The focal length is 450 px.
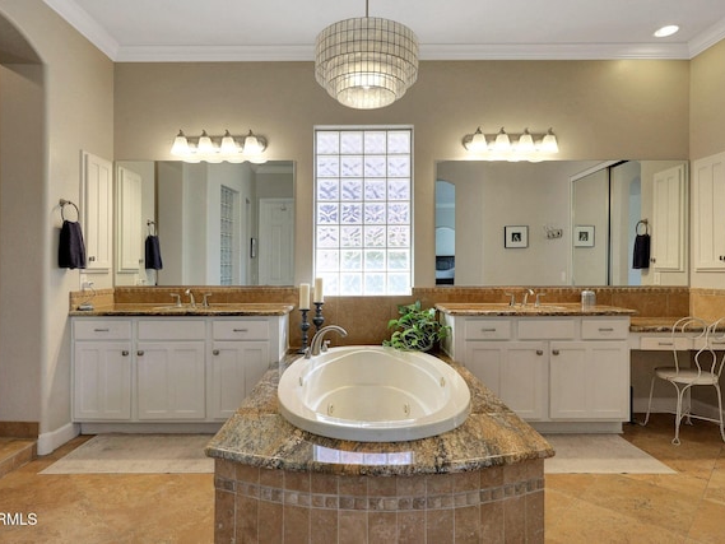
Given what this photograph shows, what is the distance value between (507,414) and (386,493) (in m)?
0.78

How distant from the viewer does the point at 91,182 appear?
3195mm

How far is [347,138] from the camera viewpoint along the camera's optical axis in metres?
3.65

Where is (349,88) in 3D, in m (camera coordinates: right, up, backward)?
(-0.06, 0.86, -2.12)

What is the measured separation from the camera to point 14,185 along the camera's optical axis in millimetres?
2749

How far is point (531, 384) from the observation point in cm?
311

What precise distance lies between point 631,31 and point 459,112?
52.0 inches

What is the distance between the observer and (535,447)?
61.8 inches

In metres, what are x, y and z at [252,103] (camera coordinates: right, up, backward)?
(-0.88, 1.34, -3.57)

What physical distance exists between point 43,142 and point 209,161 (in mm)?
1112

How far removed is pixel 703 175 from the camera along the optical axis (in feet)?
11.3

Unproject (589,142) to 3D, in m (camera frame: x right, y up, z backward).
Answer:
(1.80, 1.03, -3.61)

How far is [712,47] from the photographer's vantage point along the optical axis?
11.1 feet

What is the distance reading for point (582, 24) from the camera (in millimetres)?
3250

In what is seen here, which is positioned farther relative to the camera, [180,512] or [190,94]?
[190,94]

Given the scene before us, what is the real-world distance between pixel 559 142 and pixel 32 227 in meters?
3.81

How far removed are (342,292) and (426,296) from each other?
0.68 meters

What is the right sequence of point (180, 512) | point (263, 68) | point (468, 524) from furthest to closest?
point (263, 68) > point (180, 512) > point (468, 524)

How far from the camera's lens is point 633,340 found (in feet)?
10.4

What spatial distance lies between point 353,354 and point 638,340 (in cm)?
199

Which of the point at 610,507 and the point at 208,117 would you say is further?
the point at 208,117

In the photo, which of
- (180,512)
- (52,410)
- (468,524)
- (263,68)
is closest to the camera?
(468,524)

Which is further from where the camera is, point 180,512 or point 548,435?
point 548,435
